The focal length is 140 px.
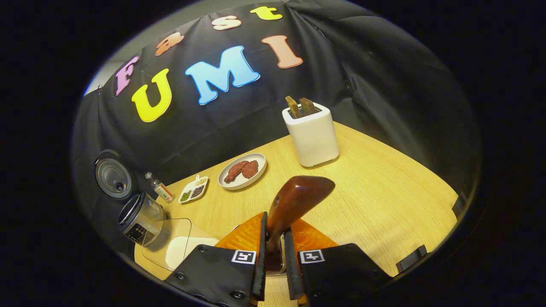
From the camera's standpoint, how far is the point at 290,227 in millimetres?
104

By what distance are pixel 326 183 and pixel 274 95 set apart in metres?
0.707

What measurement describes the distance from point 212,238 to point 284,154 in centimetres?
41.1

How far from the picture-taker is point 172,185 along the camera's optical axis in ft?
2.293

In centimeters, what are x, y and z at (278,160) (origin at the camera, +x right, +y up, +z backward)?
(1.8, -1.7, -50.6)

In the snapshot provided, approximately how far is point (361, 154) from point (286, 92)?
0.546 meters

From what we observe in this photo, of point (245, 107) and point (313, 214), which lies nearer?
point (313, 214)

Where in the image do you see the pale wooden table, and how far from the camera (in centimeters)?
[383,188], 21.9 centimeters

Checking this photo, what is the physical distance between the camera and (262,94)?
0.655 meters

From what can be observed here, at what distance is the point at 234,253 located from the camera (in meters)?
0.064

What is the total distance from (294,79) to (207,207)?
2.614ft

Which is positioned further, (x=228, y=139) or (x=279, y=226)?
(x=228, y=139)

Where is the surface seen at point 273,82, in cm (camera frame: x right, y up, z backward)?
(0.1, 45.3, -63.4)

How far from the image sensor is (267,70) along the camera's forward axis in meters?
0.597

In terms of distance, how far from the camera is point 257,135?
74.9 cm

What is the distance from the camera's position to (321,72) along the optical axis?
617 mm

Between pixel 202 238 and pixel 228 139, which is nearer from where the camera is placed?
pixel 202 238

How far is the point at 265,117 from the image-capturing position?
714 millimetres
